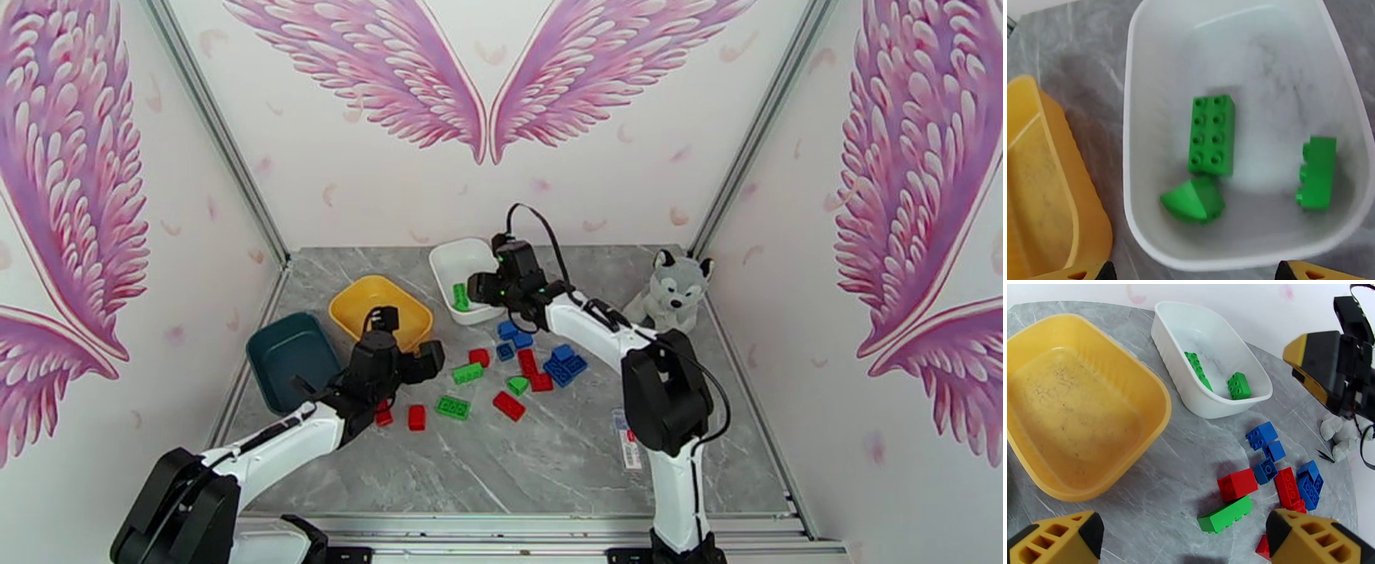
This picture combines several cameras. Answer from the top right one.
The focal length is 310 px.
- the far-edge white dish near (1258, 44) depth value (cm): 27.5
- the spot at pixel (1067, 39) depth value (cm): 40.8
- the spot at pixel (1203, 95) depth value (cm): 28.1
